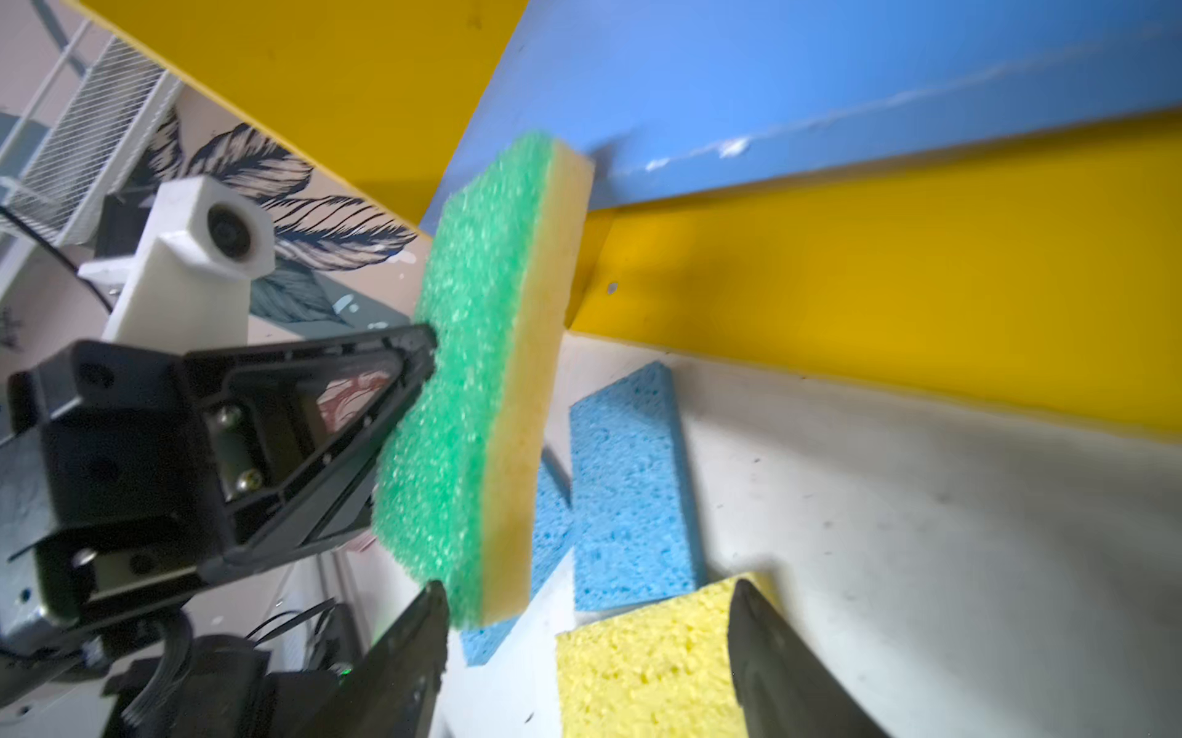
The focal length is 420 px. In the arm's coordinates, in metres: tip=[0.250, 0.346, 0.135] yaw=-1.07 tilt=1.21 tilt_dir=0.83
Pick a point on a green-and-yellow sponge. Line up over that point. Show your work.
Green-and-yellow sponge: pixel (487, 383)
Where the gripper would land: (779, 632)
Gap right in the image ≈ -0.011 m
Gap up in the image ≈ 0.046 m
Image right, in the arm's axes = (cos(yaw), sin(yaw)) = (cos(-1.07), sin(-1.07)) = (0.480, -0.877)
Image up, in the arm's axes = (-sin(yaw), cos(yaw)) = (0.877, 0.480)
Move = gap right × image right + gap up × image up = -0.011 × (0.480, -0.877) + 0.046 × (0.877, 0.480) = (0.035, 0.032) m
Target = tip + move = (0.250, 0.346) + (0.035, 0.032) = (0.285, 0.378) m
Distance to move = √(0.035² + 0.032²) = 0.047 m
Already lined up (within 0.02 m)? 0.047 ≥ 0.02, so no
